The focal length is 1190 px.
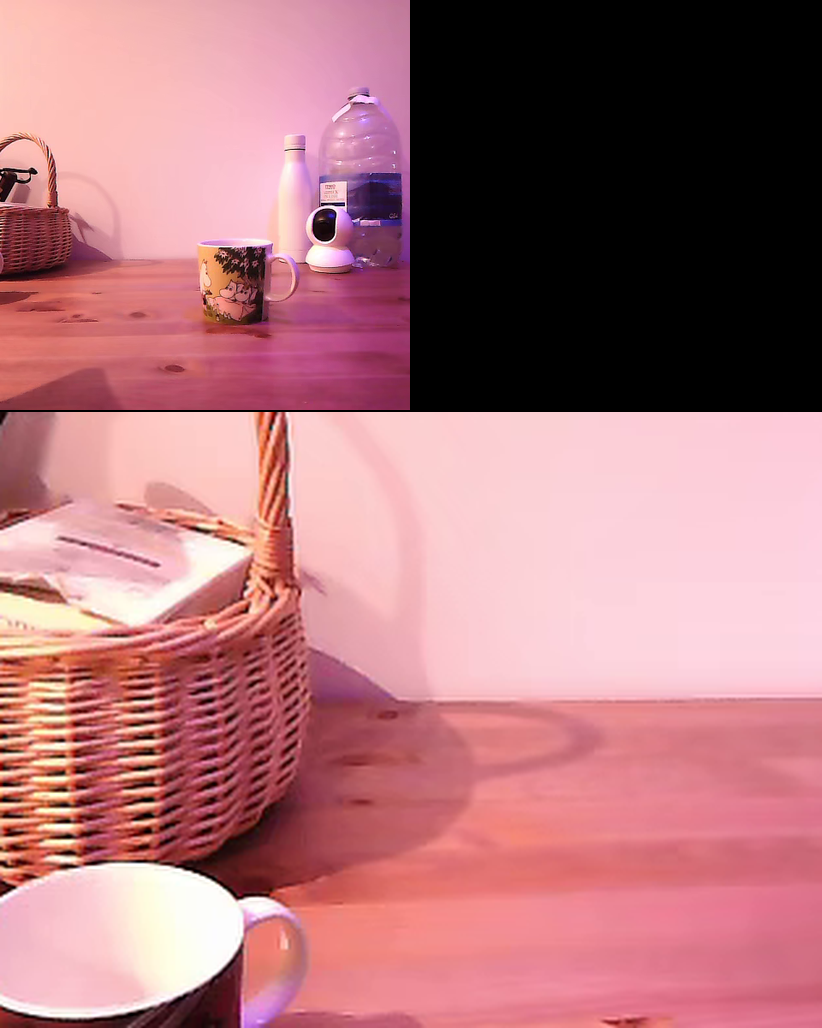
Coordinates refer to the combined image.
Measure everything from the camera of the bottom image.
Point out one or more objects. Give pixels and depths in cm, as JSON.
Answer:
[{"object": "wicker basket", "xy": [88, 712], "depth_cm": 45.8}, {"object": "coffee cup", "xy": [114, 1023], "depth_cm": 33.0}, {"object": "table", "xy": [773, 895], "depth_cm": 52.8}]

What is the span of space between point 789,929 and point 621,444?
285 millimetres

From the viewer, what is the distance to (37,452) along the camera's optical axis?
0.625m

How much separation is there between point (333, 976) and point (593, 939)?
0.111 meters

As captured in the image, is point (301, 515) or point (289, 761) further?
point (301, 515)

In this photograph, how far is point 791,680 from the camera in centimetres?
72.6

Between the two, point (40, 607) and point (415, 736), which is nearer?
point (40, 607)

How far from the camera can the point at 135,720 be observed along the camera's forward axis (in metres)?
0.465

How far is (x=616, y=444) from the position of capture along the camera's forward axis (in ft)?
2.138

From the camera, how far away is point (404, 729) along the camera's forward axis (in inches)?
26.42

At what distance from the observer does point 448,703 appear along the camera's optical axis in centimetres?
70.2

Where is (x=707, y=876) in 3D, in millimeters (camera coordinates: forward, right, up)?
(540, 138, -73)

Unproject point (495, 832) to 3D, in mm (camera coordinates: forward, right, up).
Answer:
(571, 41, -54)

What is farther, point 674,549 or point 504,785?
point 674,549

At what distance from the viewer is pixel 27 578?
0.484 metres

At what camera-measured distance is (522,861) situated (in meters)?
0.550

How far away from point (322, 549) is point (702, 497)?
0.211 metres

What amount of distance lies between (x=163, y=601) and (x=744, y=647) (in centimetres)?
36.9
